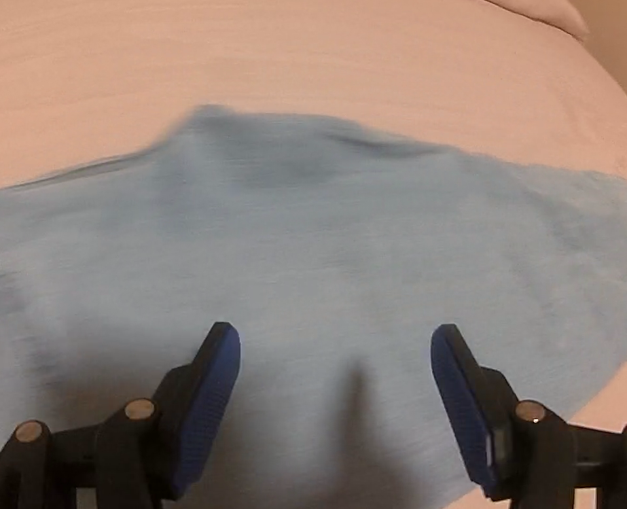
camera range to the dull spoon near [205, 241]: dull spoon not visible
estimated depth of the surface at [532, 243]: 9 in
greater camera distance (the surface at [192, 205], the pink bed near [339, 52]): the pink bed near [339, 52]
